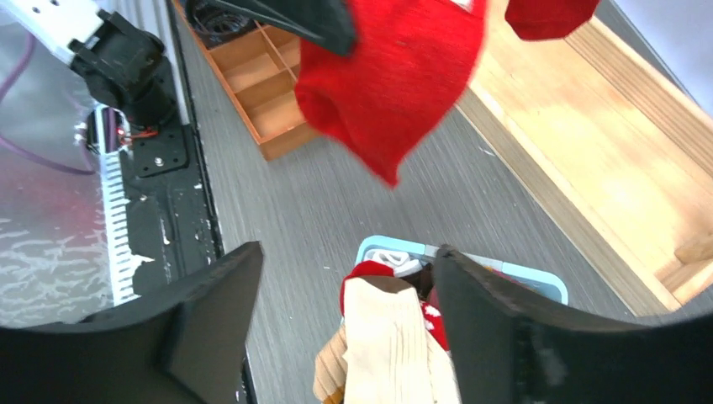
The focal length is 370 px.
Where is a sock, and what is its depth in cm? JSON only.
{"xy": [387, 337], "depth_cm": 31.8}
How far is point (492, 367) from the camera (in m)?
0.089
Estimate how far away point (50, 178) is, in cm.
48.7
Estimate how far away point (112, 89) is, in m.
0.406
